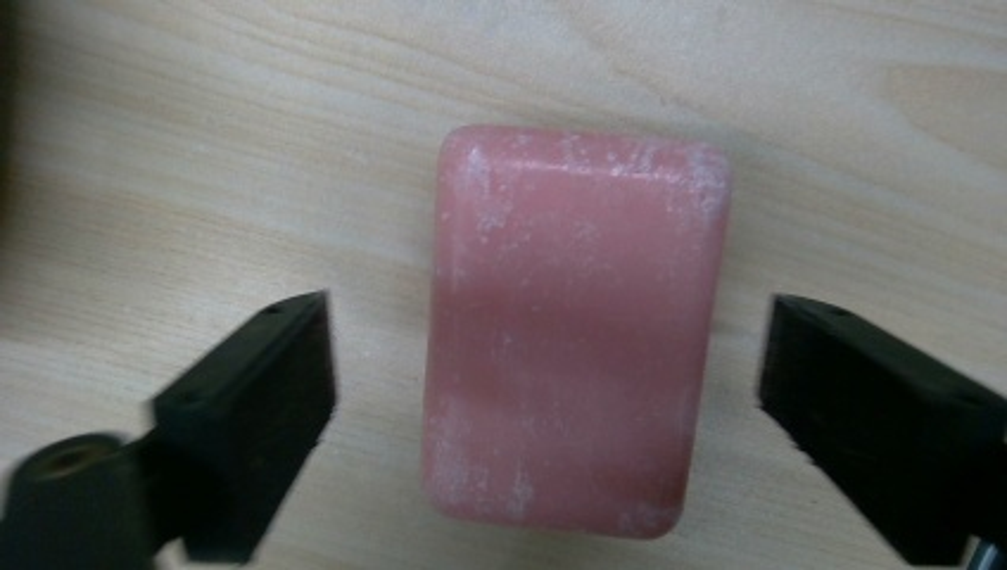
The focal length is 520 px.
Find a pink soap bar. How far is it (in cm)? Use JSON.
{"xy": [583, 217], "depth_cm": 8.7}
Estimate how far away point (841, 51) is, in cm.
10.9
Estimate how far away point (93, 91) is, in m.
0.12
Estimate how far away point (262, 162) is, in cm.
12.2
